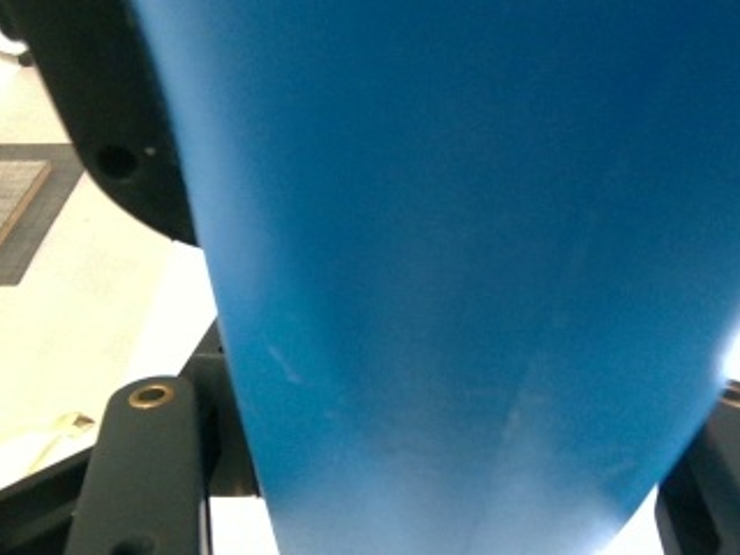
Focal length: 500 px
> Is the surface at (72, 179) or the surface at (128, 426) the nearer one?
The surface at (128, 426)
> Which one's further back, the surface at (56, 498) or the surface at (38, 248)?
The surface at (38, 248)
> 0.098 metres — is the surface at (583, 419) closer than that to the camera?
Yes
